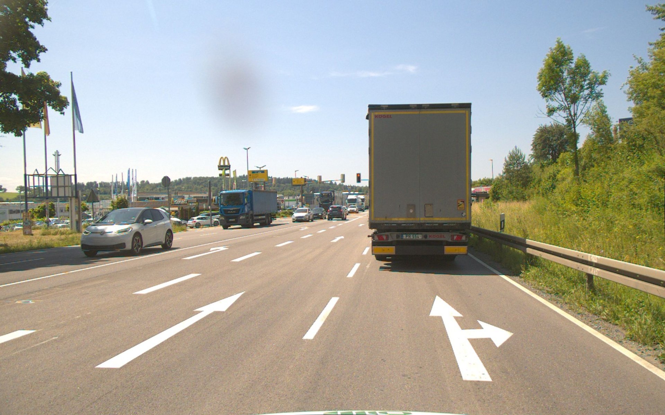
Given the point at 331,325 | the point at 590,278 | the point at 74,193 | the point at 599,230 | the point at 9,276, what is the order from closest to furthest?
the point at 331,325 < the point at 590,278 < the point at 9,276 < the point at 599,230 < the point at 74,193

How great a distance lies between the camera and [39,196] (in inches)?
1639

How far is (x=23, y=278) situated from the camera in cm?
1298

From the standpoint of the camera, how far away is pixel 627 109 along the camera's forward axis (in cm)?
5398

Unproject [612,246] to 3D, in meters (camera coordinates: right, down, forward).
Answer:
(7.73, 1.13, 15.75)

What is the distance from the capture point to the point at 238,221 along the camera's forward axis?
46.1 meters

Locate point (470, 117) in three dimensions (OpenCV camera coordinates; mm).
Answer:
(3201, -2004, 13459)

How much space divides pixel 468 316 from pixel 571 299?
105 inches

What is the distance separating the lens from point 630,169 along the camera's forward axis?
24355 mm

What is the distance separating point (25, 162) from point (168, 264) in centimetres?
3035

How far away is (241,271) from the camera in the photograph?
45.1ft

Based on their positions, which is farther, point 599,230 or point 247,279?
point 599,230

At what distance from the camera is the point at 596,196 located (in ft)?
81.1

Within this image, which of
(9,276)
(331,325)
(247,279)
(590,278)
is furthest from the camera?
(9,276)

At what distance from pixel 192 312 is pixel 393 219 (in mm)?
6487

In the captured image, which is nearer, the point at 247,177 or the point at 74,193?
the point at 74,193

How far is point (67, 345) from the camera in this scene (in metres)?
6.31

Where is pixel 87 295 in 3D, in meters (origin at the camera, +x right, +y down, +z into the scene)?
(-4.56, 1.58, 10.18)

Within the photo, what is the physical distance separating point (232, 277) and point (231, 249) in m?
8.27

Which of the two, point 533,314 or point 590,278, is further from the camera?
point 590,278

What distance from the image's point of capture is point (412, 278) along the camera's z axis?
40.2 ft

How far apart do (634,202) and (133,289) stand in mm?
18940

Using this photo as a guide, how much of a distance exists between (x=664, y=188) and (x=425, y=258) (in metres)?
9.90
